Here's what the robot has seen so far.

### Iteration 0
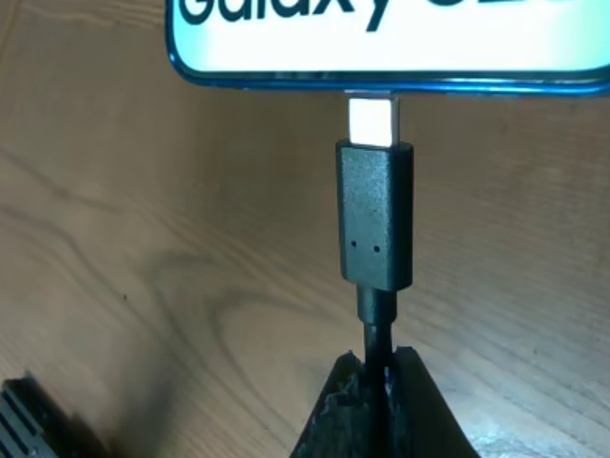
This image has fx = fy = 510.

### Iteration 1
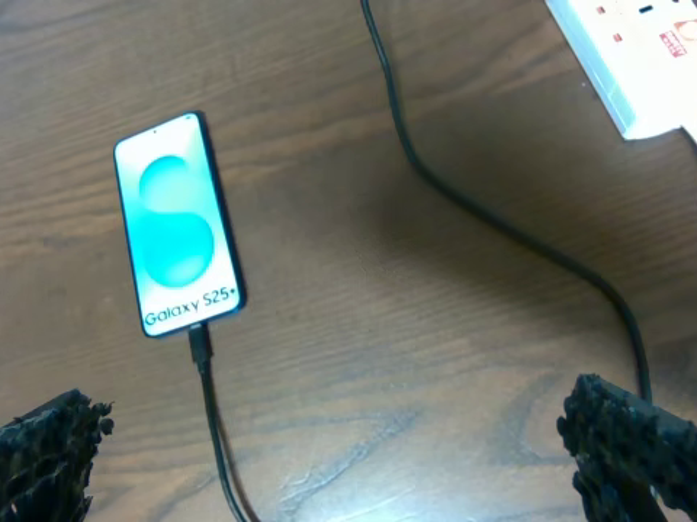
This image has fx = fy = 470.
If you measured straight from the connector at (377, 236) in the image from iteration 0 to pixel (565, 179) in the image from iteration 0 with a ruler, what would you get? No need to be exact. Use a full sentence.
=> The connector at (377, 236) in the image from iteration 0 and pixel (565, 179) in the image from iteration 0 are 21 cm apart.
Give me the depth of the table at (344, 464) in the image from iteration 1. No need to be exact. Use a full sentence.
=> The distance from the camera to the table at (344, 464) in the image from iteration 1 is 28 cm.
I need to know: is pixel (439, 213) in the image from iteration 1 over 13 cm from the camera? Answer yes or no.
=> Yes
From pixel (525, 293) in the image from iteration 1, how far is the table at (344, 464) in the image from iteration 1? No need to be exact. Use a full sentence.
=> The actual distance between pixel (525, 293) in the image from iteration 1 and the table at (344, 464) in the image from iteration 1 is close to 15 cm.
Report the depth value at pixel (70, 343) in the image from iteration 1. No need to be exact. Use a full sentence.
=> The estimated depth of pixel (70, 343) in the image from iteration 1 from the camera is 32 cm.
